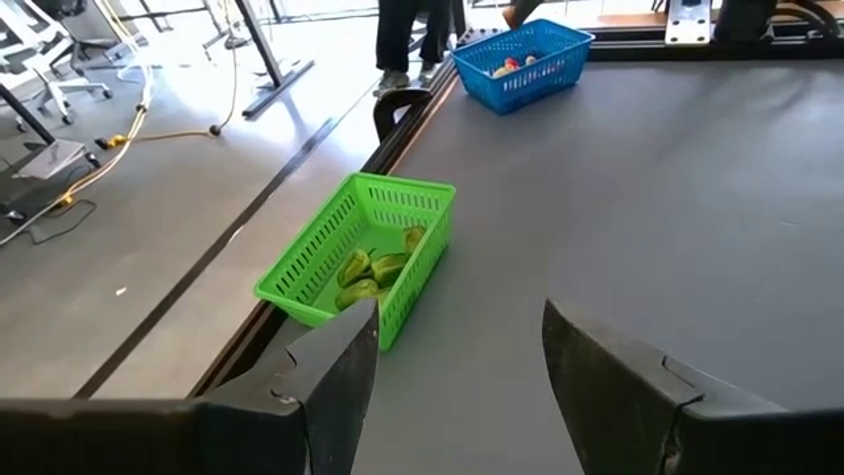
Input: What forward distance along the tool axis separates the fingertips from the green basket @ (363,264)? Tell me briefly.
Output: 24.7 cm in the pointing direction.
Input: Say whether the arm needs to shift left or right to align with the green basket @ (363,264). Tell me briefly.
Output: Hmm, left.
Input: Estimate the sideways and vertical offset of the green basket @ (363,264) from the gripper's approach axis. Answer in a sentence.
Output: Shift 6.6 cm left and 9.0 cm down.
